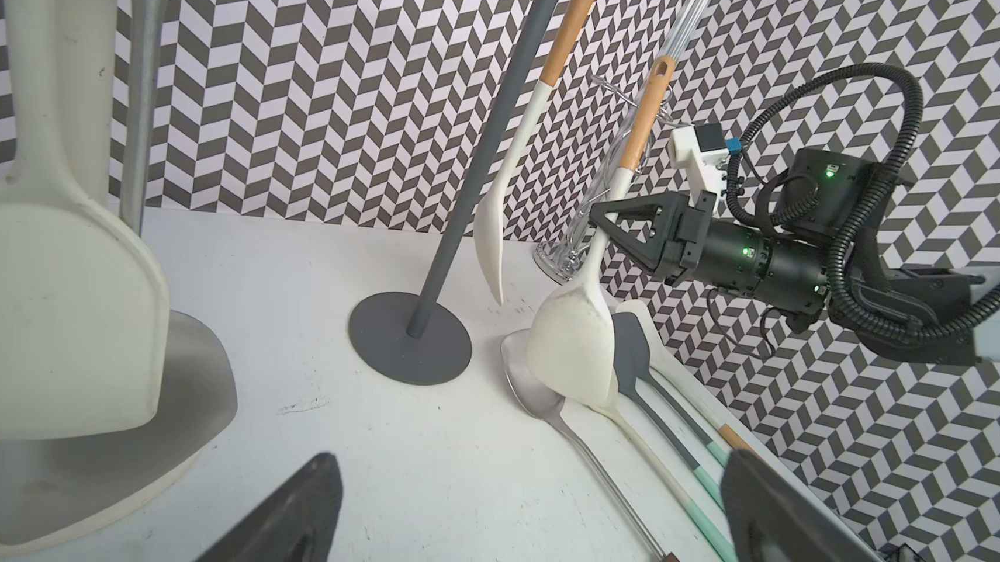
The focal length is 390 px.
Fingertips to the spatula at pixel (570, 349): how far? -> Approximately 29.0 centimeters
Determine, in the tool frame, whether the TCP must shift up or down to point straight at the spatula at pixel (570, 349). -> Down
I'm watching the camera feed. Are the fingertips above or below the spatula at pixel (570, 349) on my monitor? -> Below
